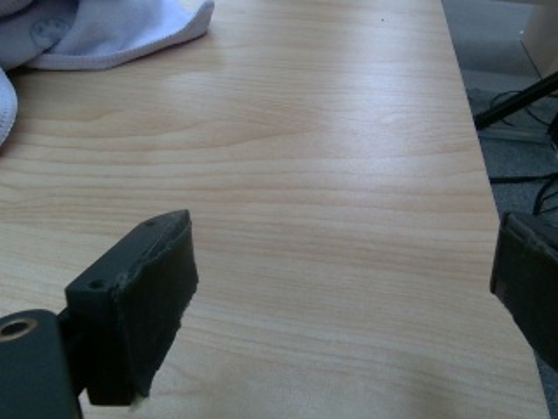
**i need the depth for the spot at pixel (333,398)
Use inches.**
4.4

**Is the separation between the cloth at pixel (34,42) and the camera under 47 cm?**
yes

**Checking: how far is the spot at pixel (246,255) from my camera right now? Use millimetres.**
147

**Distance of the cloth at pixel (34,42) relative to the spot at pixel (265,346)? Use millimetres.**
236

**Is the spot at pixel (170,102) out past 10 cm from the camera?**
yes

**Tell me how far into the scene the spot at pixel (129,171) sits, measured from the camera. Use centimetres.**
18.3

